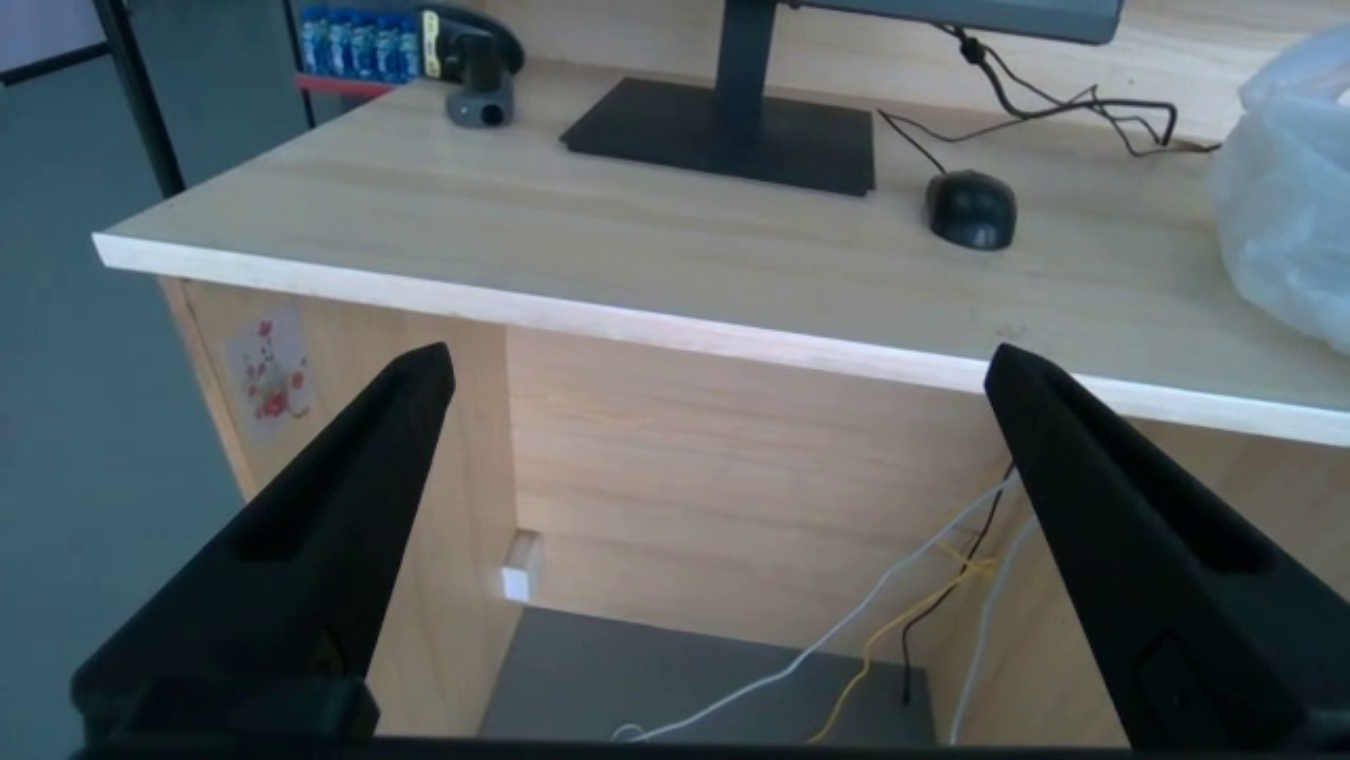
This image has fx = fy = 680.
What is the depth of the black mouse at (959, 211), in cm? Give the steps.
Physical size ≈ 5.2 cm
Edges: (927, 211), (1015, 211)
Apparent size = 1015 - 927 = 88 px
Distance = focal length × physical size / apparent size = 680 × 5.2 / 88 = 40.2 cm
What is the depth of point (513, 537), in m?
1.09
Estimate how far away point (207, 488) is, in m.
1.42
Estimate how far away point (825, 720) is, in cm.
109.7
